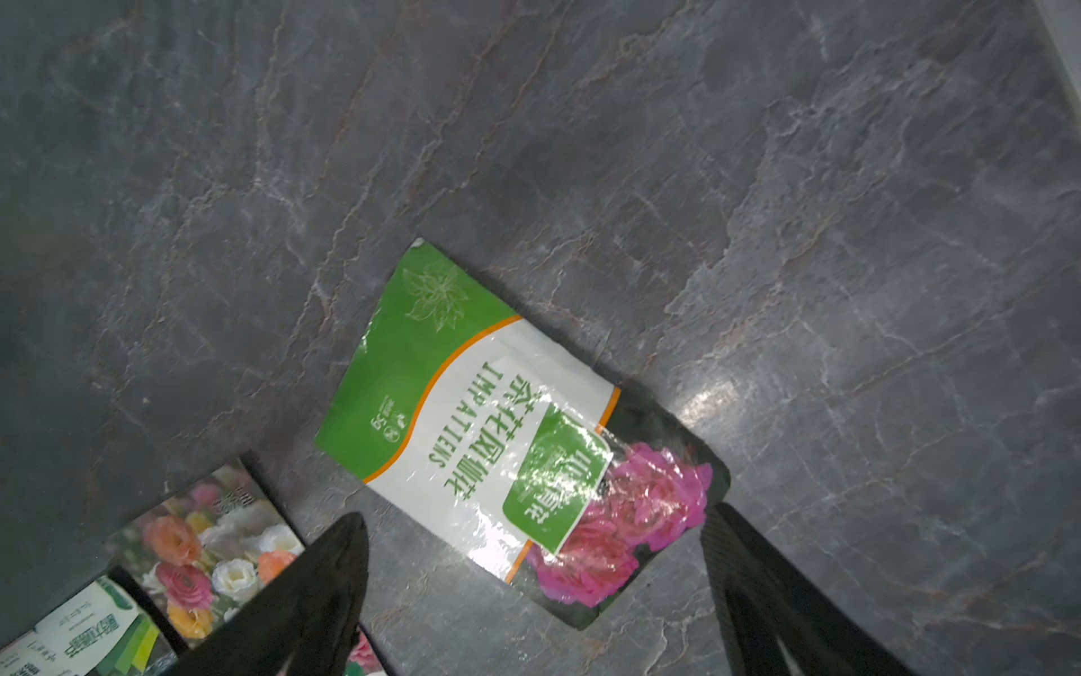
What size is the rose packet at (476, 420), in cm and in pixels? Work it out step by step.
Real span ≈ 14.6 cm
Edges: (362, 339), (660, 550)
Apparent span = √((660 − 362)² + (550 − 339)²) = 365 px
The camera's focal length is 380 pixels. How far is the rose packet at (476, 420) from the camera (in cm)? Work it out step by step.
Depth = focal length × real span / apparent span = 380 × 14.6 / 365 = 15.2 cm
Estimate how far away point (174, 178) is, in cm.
16.0
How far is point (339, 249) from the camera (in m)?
0.15
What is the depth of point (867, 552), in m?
0.14
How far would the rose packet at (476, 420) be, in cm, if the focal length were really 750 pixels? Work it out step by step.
Depth = focal length × real span / apparent span = 750 × 14.6 / 365 = 30.0 cm
